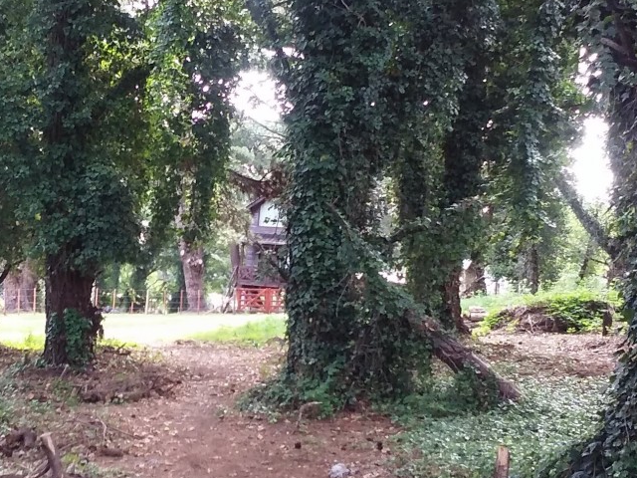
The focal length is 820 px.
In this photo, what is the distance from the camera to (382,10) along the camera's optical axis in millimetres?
11741

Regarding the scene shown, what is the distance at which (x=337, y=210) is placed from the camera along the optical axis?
458 inches

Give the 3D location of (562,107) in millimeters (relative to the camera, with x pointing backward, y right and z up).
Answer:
(-15439, 4219, 2293)

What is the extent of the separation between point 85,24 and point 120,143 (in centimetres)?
218

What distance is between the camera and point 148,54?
13.9 metres

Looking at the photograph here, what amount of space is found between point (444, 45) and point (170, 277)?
3293cm

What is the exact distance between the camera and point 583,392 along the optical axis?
12.4 m

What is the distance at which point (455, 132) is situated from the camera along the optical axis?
574 inches

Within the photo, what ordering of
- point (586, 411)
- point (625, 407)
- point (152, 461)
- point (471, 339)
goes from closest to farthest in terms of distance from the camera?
point (625, 407), point (152, 461), point (586, 411), point (471, 339)

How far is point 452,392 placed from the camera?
11.7 metres

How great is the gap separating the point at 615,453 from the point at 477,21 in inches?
313

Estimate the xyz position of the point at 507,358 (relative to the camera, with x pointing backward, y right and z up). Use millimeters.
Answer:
(-16107, 3502, -2288)

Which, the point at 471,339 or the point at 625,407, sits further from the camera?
the point at 471,339

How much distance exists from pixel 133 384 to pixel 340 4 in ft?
21.8

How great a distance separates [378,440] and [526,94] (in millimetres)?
5955

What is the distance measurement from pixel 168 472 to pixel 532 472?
3.77m

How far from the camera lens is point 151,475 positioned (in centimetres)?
857

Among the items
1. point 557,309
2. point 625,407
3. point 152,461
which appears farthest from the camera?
point 557,309

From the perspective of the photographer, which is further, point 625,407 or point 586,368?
point 586,368

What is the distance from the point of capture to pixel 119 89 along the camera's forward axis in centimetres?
1430

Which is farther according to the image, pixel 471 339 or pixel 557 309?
pixel 557 309

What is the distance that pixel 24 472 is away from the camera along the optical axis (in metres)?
7.10

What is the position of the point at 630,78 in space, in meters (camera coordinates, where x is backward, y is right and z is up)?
(-6.60, 2.28, 1.18)
